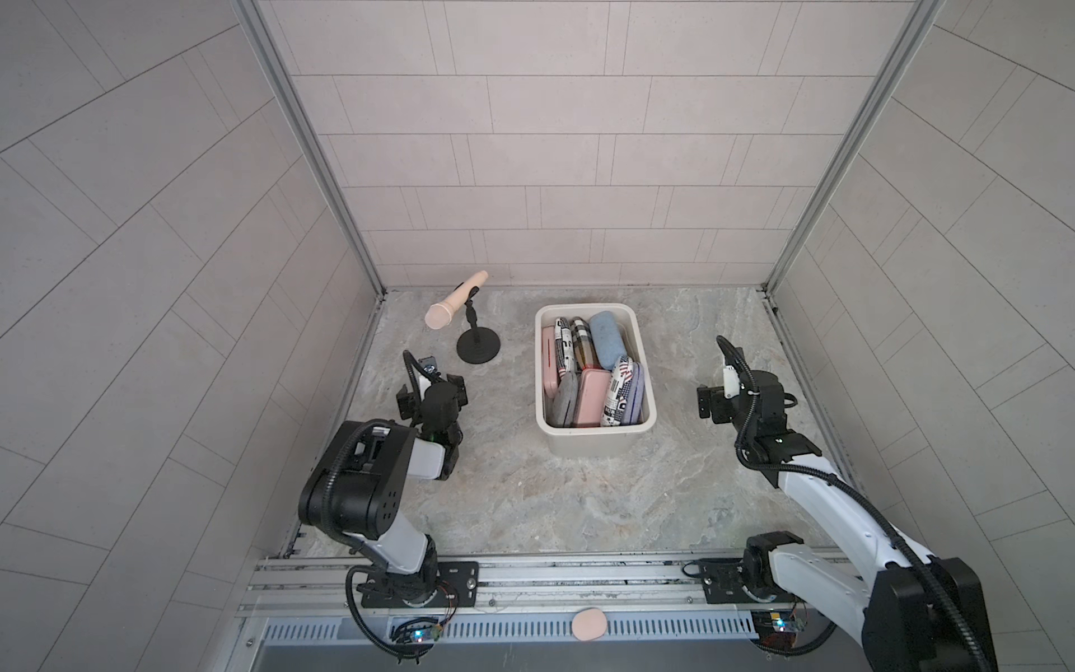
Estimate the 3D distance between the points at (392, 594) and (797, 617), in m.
0.68
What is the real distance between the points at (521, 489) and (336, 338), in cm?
59.9
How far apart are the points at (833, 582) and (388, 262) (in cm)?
118.6
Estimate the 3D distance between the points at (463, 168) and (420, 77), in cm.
20.3
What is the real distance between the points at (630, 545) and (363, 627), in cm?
47.5
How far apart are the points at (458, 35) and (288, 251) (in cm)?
55.6
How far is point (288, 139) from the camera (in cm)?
86.9
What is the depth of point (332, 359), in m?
1.01
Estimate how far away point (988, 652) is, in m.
0.39
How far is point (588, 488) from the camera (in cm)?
85.5
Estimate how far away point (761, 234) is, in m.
1.12
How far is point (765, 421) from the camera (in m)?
0.64
